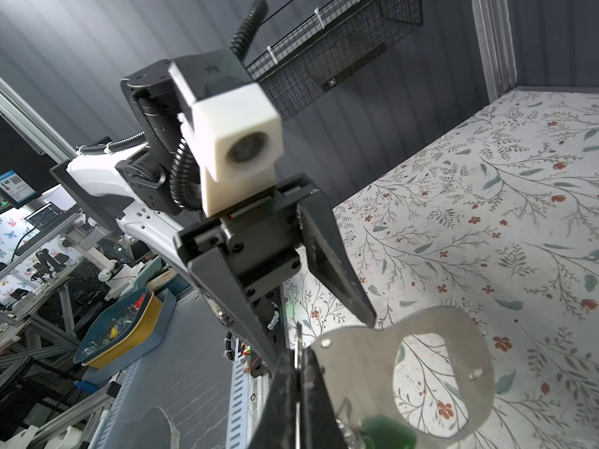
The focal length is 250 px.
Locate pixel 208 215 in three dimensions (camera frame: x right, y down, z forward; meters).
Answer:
(-0.060, -0.006, 0.166)

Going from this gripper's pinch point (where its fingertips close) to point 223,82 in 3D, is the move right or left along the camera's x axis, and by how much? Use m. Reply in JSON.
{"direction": "left", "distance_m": 0.029}

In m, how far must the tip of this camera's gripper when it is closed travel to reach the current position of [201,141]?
0.089

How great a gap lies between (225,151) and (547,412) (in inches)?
13.67

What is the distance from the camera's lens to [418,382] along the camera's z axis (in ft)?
1.005

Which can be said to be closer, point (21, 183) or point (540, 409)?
point (540, 409)

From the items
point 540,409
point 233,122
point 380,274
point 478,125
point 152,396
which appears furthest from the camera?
point 478,125

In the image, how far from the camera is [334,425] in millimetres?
63

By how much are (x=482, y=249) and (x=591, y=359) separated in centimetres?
15.9

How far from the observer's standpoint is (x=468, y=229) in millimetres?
414

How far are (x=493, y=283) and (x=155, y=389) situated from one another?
0.679 m

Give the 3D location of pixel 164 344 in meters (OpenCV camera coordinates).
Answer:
(-0.360, 0.298, 0.679)

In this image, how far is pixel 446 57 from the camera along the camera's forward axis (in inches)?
24.94

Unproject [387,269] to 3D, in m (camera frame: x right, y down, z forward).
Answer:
(0.156, 0.075, 0.449)

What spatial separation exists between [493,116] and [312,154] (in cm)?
43.9

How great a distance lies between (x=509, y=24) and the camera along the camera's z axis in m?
0.587

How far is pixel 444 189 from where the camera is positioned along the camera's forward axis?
0.508 meters

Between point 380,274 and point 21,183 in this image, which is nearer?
point 380,274

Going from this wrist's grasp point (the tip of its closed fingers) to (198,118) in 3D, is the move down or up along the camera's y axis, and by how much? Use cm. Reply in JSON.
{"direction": "up", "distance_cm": 8.6}

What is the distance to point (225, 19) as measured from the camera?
0.531 meters

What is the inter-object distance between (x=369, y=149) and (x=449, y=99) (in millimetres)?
246

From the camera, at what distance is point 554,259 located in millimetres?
316

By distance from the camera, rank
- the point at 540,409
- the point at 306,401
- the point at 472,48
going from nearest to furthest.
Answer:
the point at 306,401 → the point at 540,409 → the point at 472,48

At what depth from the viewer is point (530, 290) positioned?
1.012 feet

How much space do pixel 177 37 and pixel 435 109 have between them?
0.658 m

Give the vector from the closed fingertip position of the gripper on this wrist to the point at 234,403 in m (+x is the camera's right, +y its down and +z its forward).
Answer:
(-0.107, 0.232, 0.332)

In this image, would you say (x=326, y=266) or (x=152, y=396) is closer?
(x=326, y=266)
